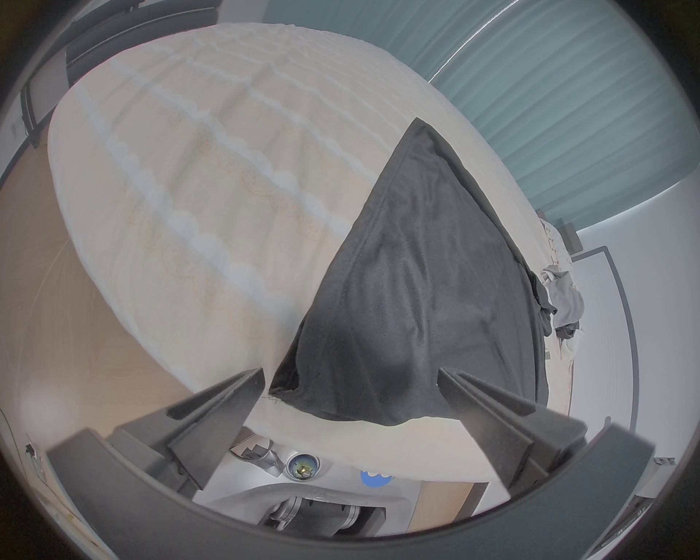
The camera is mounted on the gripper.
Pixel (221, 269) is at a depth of 9.8 centimetres.
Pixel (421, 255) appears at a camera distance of 16.9 centimetres.
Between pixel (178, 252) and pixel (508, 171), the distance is 142.6 centimetres.
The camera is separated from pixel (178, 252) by 8.8 centimetres.
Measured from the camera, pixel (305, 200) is 13.5 centimetres away.
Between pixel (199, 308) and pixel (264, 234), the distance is 6.0 centimetres.
